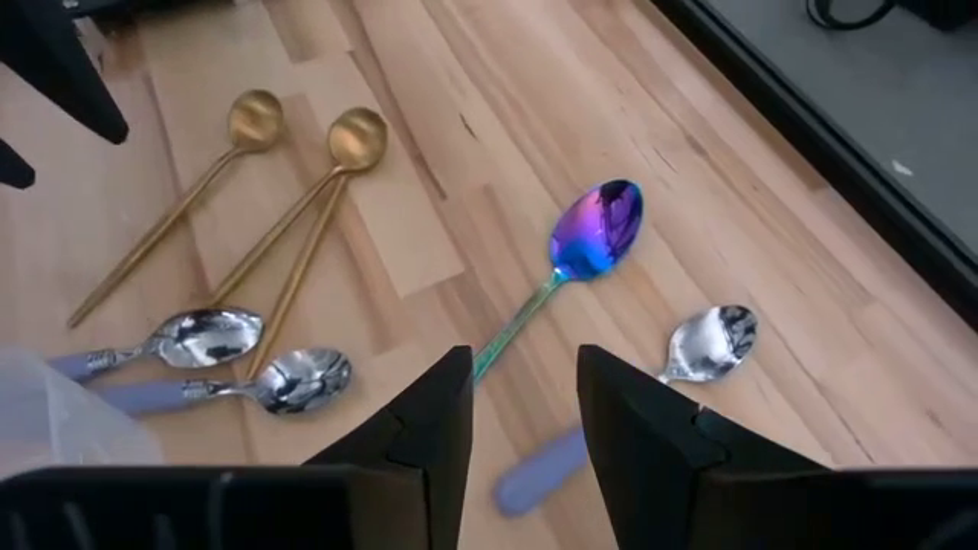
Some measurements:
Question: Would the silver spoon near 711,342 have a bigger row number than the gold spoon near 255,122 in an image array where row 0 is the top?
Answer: yes

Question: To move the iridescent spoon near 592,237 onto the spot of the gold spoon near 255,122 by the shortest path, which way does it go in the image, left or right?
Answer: left

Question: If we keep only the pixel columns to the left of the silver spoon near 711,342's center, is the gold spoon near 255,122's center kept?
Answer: yes

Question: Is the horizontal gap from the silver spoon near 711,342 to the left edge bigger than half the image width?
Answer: yes

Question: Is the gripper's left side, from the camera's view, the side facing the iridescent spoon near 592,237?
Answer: no

